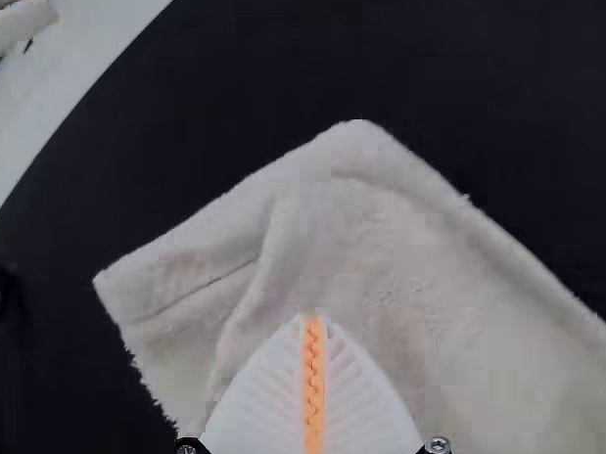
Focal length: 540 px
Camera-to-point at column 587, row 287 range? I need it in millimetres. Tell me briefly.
Looks like 138 mm.
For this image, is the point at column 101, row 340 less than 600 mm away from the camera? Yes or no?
yes
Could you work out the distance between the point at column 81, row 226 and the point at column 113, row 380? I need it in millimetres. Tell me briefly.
I'd say 112 mm.
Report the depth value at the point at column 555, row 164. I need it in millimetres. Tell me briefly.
Somewhere near 163 mm.
